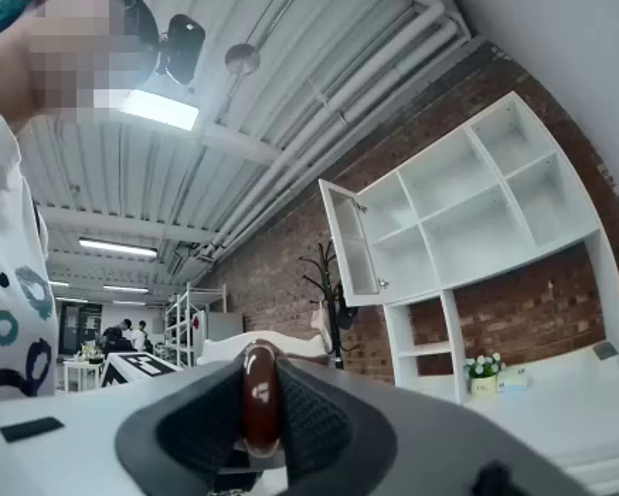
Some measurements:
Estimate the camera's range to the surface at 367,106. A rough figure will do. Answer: 5 ft
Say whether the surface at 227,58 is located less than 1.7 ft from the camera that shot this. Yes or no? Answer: no
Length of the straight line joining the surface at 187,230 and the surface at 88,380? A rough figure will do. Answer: 10 ft
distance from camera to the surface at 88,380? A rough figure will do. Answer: 6 ft
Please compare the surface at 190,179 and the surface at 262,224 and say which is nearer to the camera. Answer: the surface at 190,179
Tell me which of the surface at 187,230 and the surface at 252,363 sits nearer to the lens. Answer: the surface at 252,363
